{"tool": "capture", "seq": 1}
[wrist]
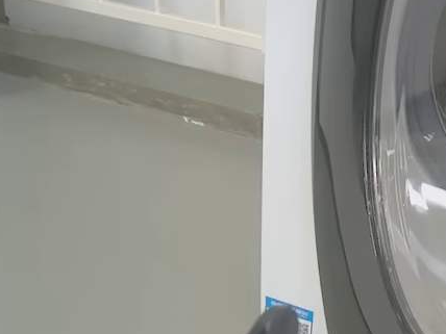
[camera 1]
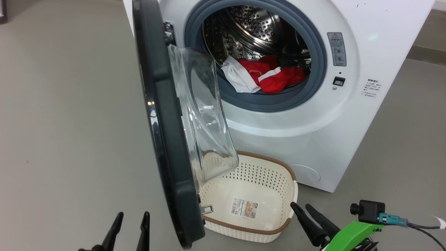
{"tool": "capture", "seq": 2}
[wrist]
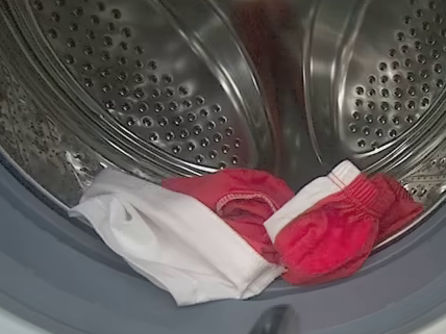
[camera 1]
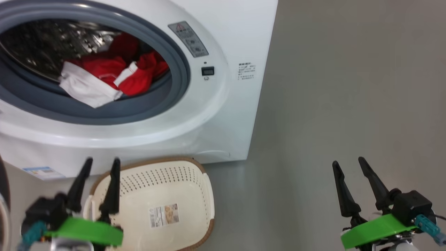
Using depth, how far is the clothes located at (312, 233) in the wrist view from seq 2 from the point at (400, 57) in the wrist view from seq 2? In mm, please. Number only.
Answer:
299
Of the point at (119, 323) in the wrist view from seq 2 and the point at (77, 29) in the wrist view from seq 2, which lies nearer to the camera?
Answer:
point at (119, 323) in the wrist view from seq 2
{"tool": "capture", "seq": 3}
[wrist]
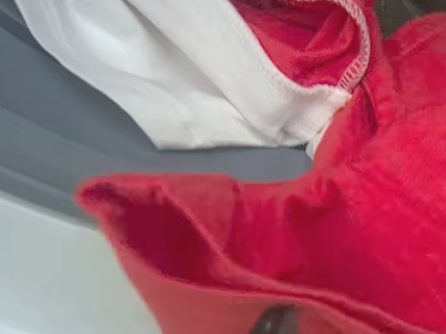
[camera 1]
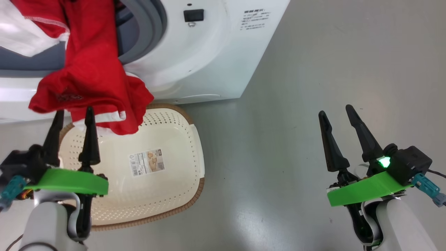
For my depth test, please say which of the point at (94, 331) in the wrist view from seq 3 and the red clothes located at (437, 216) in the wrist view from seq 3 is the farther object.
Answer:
point at (94, 331) in the wrist view from seq 3
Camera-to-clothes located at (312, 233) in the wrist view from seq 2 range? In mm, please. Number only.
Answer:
334
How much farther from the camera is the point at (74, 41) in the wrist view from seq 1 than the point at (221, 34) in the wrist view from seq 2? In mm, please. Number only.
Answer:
1392
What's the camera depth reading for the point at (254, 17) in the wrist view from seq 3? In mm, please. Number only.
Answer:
211
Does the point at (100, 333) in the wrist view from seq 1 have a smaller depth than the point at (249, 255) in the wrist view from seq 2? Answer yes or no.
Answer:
No.
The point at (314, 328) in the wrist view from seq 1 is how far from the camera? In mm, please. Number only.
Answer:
629
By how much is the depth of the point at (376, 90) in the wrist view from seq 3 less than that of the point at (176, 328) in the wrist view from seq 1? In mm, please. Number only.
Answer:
663
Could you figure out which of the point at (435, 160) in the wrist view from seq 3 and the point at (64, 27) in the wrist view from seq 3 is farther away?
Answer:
point at (64, 27) in the wrist view from seq 3
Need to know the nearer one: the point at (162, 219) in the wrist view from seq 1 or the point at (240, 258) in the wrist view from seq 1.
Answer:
point at (240, 258) in the wrist view from seq 1
